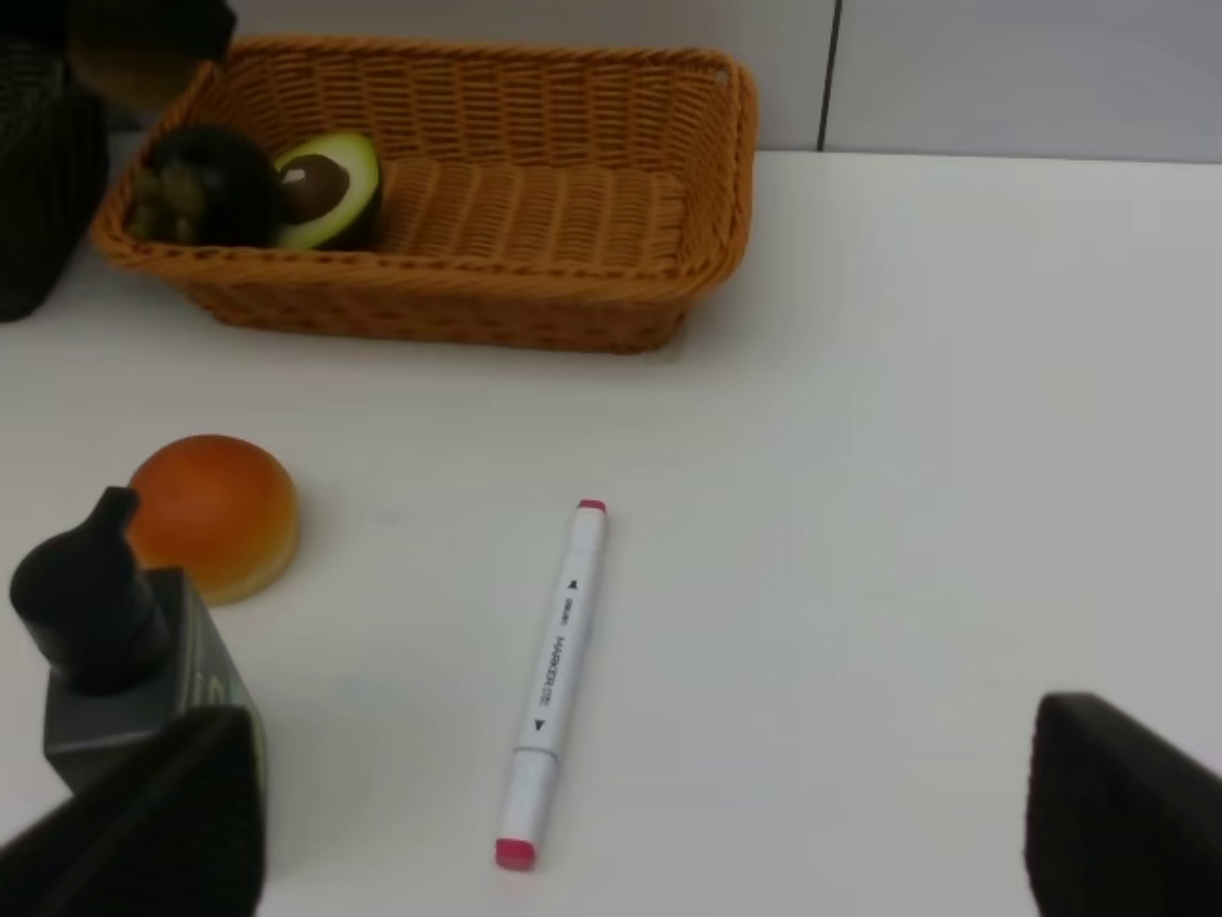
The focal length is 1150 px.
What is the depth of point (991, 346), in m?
0.55
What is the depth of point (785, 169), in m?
0.66
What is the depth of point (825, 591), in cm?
46.0
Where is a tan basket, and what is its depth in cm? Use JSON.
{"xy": [566, 205], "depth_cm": 63.5}
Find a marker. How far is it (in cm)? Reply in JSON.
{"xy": [548, 702], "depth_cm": 41.4}
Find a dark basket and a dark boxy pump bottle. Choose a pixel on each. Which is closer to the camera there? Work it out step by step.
Dark basket: at (52, 125), depth: about 55.0 cm
Dark boxy pump bottle: at (128, 640), depth: about 31.4 cm
Depths: 31.4 < 55.0
Closer to the camera: dark boxy pump bottle
